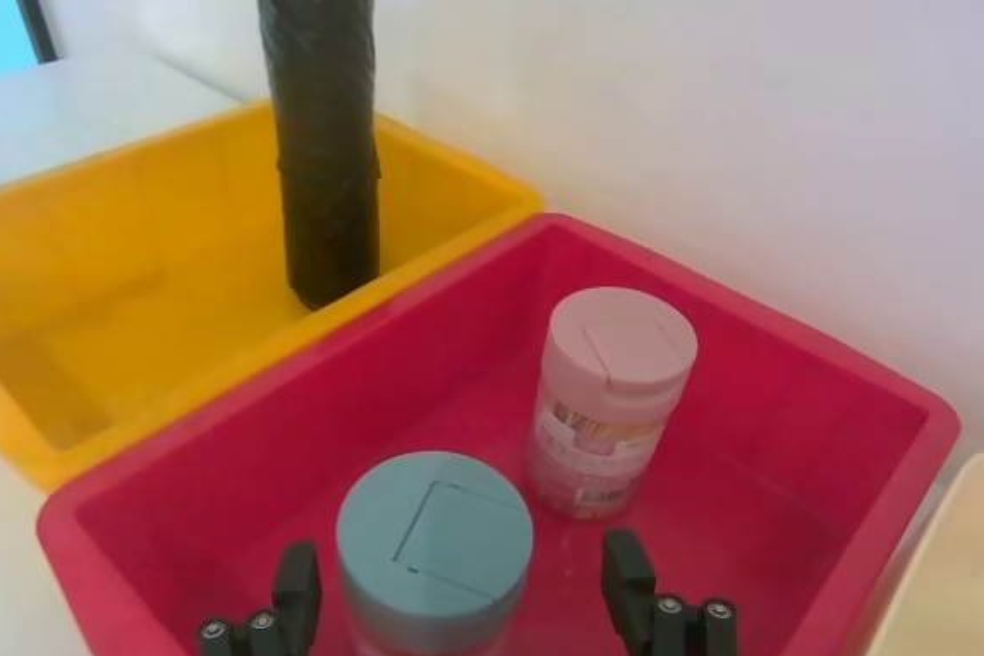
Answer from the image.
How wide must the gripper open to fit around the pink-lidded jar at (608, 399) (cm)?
4.5cm
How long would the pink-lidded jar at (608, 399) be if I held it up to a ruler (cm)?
8.5cm
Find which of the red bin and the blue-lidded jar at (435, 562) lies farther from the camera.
the red bin
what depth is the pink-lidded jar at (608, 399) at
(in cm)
21.3cm
